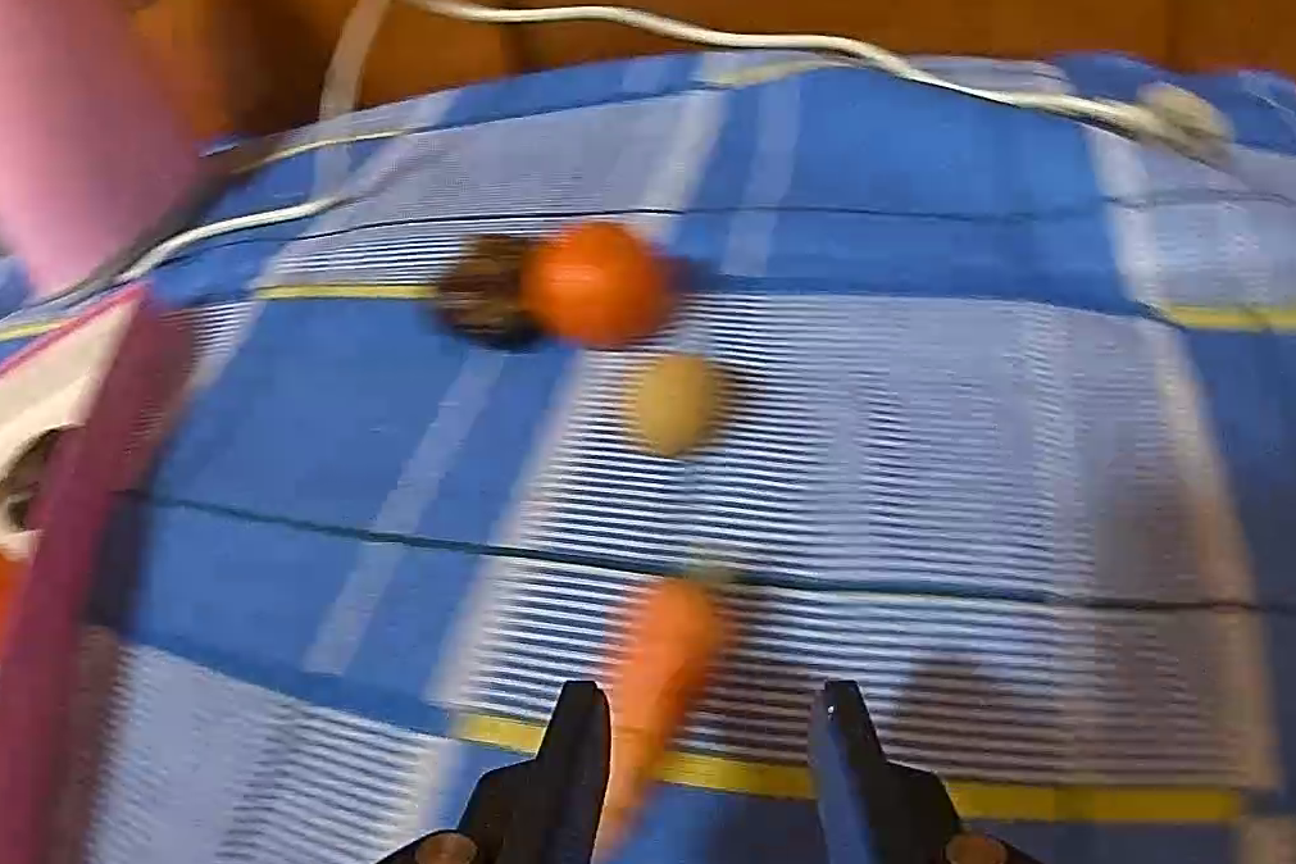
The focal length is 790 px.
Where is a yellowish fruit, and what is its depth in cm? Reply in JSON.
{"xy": [676, 403], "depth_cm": 19.5}
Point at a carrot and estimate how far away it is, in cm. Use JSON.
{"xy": [663, 689], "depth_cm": 14.7}
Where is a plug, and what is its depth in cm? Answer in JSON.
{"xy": [1176, 112], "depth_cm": 25.7}
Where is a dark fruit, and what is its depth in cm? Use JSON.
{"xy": [483, 291], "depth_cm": 23.7}
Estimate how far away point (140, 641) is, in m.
0.186
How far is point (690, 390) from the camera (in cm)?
19.7
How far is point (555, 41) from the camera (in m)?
0.412
